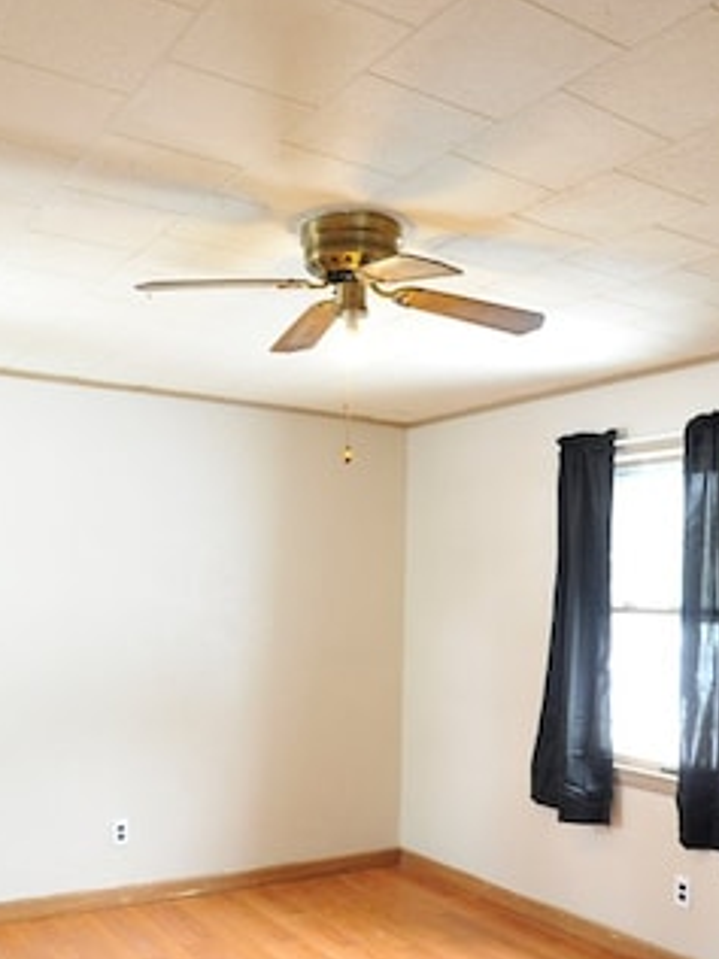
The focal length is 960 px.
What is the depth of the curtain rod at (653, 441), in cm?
413.7
